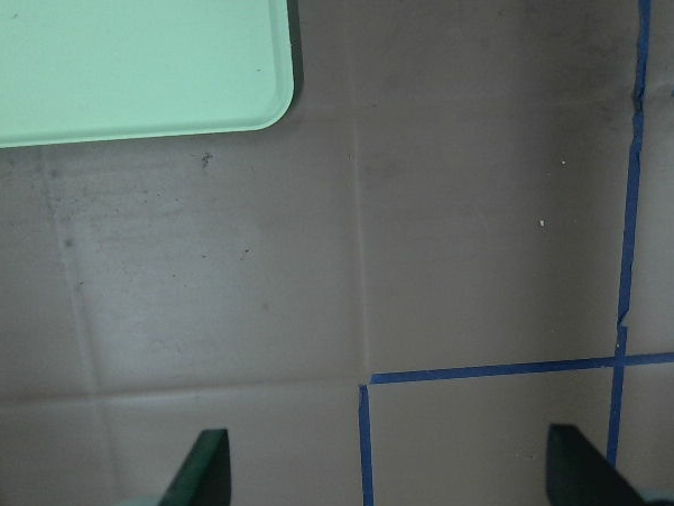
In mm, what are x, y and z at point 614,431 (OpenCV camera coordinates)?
(262, 169, 487)

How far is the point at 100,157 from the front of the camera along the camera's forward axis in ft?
1.37

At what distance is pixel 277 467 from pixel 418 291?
0.21m

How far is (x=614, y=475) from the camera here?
0.378ft

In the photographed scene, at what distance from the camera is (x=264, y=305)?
1.477 ft

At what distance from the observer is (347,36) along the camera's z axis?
39.7 cm

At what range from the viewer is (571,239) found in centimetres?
43.9

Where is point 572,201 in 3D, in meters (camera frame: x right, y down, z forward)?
(0.196, -0.043, 0.431)

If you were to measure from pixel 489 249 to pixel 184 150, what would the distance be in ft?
0.87

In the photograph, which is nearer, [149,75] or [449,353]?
[149,75]

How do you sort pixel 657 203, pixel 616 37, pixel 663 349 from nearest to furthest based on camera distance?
pixel 616 37
pixel 657 203
pixel 663 349

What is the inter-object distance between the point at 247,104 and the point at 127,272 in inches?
6.79

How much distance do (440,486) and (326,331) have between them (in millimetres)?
194

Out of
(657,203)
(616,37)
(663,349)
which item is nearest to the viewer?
(616,37)

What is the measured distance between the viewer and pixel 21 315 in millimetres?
449

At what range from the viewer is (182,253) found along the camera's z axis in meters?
0.44

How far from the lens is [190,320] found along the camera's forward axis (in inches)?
17.82

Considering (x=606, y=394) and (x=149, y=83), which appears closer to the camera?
(x=149, y=83)

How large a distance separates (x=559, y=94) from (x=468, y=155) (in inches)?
3.32

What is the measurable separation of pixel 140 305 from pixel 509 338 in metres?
0.32

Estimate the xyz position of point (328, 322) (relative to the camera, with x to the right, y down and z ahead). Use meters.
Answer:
(-0.008, 0.061, 0.455)

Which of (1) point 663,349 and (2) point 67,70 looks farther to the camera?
(1) point 663,349

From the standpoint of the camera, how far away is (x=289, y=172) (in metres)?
0.42
